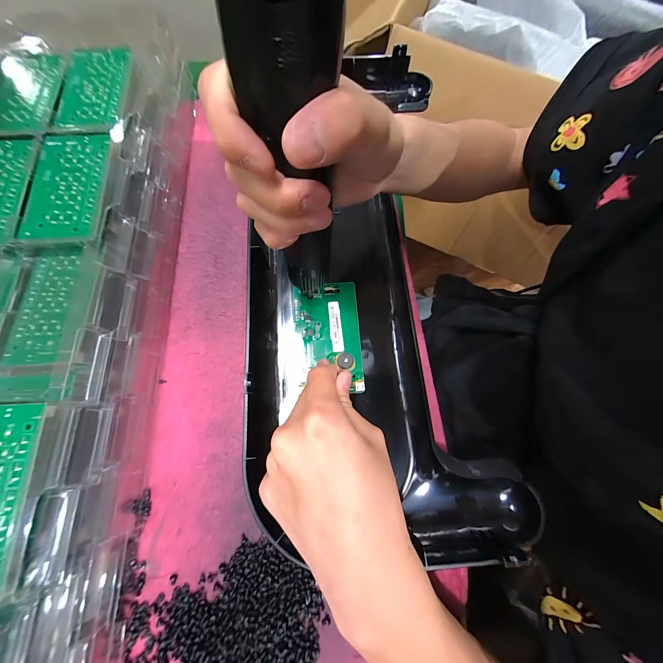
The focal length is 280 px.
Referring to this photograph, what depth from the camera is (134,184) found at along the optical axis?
0.249 m

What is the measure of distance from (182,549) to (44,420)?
135mm

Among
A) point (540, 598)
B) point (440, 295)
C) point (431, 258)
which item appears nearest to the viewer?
point (540, 598)

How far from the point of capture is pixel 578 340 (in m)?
0.252

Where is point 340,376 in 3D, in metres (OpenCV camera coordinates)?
(0.006, 0.033, 0.207)

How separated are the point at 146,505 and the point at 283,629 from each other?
137 millimetres

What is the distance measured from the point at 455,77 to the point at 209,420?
1.724ft

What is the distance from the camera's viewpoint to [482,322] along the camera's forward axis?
401mm

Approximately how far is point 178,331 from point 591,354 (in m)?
0.374

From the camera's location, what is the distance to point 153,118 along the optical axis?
0.290 metres

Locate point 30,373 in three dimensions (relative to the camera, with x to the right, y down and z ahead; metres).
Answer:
(-0.216, 0.030, 0.201)

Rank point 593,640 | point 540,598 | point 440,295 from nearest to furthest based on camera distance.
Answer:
point 593,640 → point 540,598 → point 440,295

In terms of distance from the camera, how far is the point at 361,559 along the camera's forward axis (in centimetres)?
13.6

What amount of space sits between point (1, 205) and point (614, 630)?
560mm

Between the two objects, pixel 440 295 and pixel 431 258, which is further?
pixel 431 258

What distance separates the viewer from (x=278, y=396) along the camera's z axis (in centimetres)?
24.9

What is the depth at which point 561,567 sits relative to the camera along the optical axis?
0.758ft

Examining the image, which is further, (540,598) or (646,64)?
(540,598)

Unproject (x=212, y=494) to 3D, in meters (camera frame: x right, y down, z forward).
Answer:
(-0.096, 0.132, 0.226)

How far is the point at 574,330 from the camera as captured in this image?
0.256 m

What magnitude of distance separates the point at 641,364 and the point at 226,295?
35.3 centimetres

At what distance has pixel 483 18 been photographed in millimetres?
380

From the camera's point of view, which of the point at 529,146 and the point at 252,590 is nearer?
the point at 252,590
